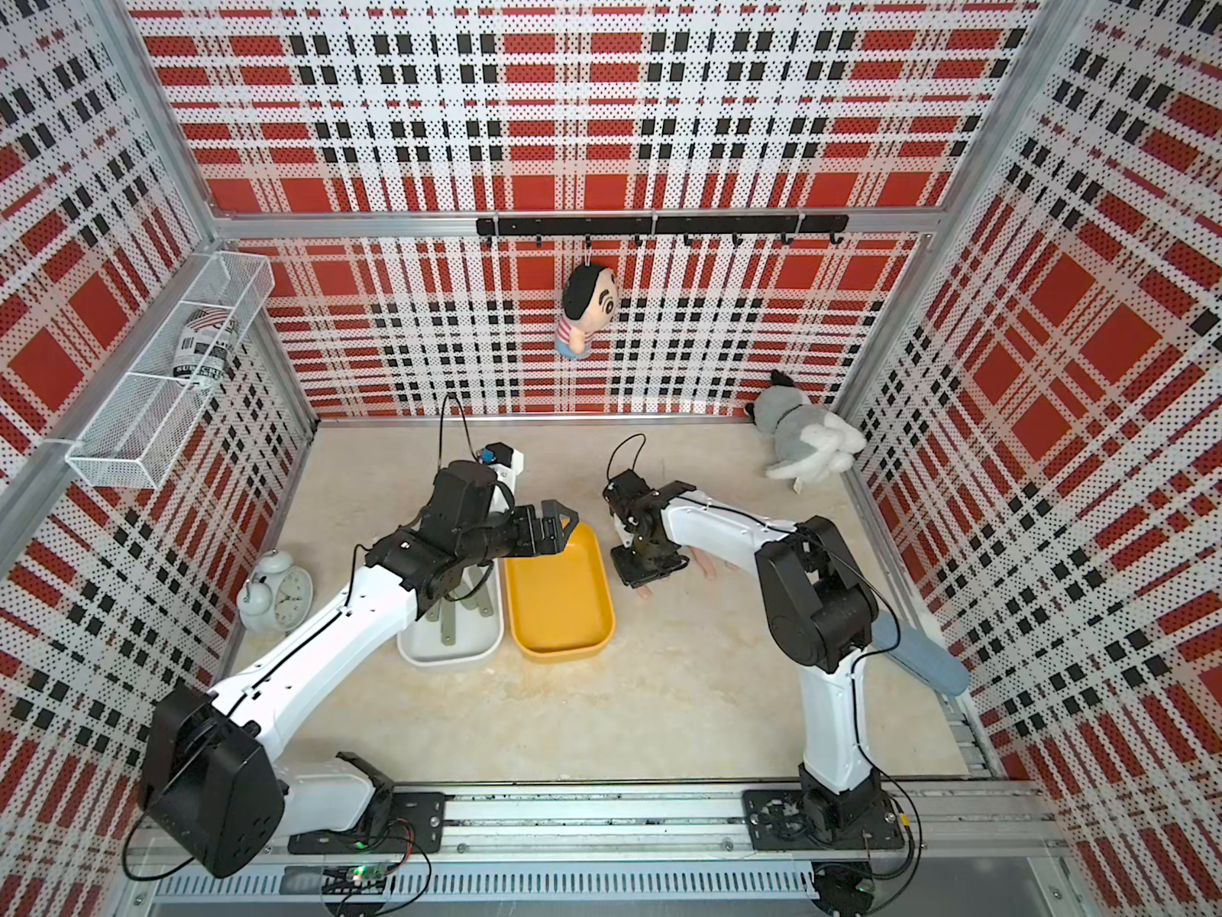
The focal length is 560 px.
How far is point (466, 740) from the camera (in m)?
0.83
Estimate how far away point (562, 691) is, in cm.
86.5
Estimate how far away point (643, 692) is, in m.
0.86
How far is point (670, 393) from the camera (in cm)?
126.3
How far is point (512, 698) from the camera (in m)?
0.86
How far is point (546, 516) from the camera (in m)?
0.70
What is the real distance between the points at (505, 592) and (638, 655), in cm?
23.8
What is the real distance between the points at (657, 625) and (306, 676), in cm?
62.4
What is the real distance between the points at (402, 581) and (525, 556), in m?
0.19
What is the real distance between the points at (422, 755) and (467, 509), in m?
0.44
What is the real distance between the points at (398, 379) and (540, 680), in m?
0.70
